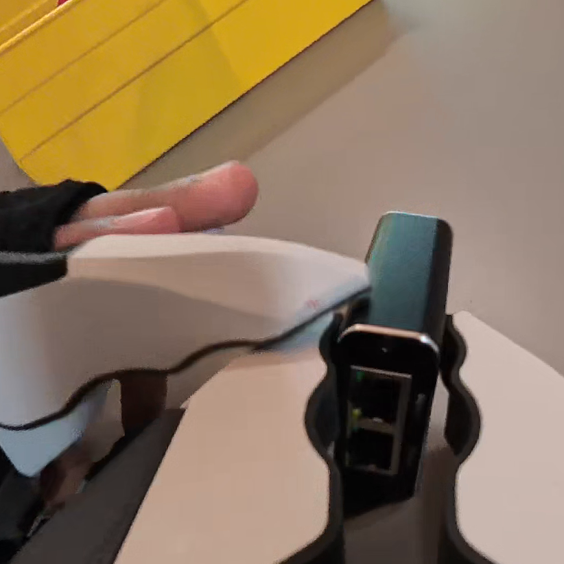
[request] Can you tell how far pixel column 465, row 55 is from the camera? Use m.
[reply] 0.338 metres
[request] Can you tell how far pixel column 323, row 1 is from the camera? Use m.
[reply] 0.432 metres
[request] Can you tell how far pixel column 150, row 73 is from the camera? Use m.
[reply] 0.405 metres
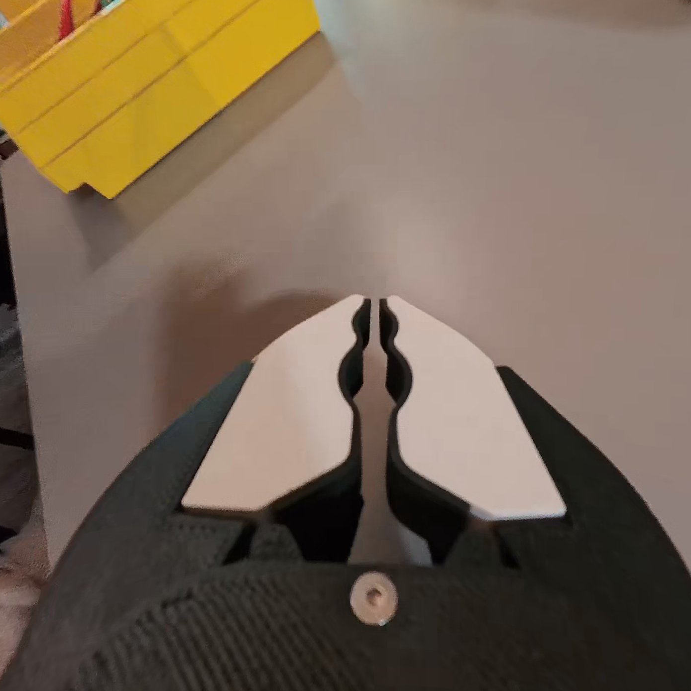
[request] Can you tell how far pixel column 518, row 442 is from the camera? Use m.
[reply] 0.076 metres
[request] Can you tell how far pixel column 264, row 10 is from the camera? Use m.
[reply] 0.343 metres
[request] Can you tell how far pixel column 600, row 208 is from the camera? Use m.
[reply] 0.180 metres
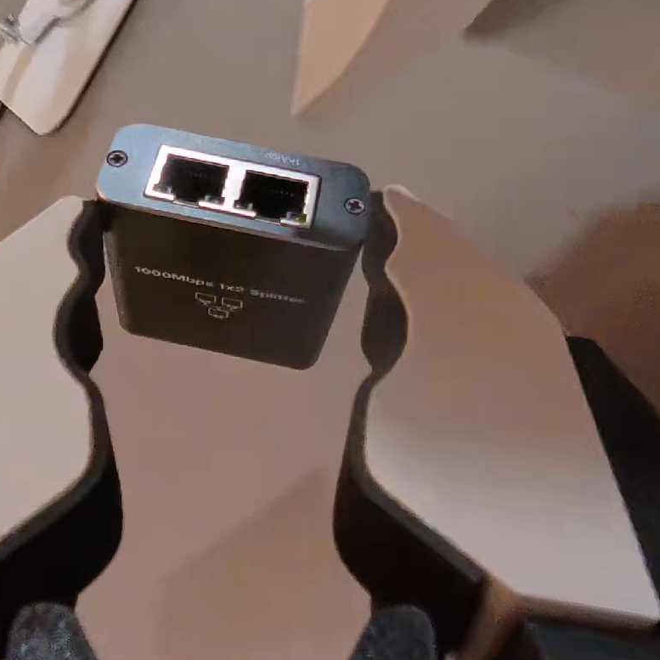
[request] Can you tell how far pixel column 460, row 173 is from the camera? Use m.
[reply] 0.209 metres
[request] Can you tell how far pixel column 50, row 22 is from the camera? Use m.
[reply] 0.435 metres
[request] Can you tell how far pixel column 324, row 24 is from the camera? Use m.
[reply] 0.101 metres
